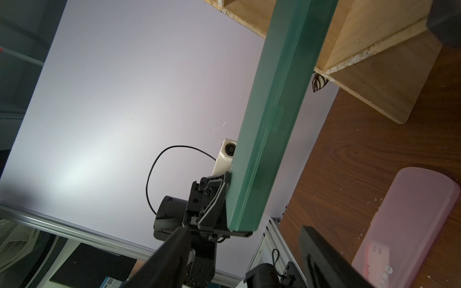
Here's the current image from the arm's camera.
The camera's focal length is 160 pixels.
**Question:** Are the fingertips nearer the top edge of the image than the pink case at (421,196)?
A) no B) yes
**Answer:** A) no

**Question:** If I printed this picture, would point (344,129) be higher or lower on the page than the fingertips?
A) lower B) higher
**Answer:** B) higher

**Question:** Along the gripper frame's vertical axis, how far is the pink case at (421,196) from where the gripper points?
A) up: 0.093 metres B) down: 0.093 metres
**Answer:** B) down: 0.093 metres

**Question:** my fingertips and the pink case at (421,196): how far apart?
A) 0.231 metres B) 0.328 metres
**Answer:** B) 0.328 metres

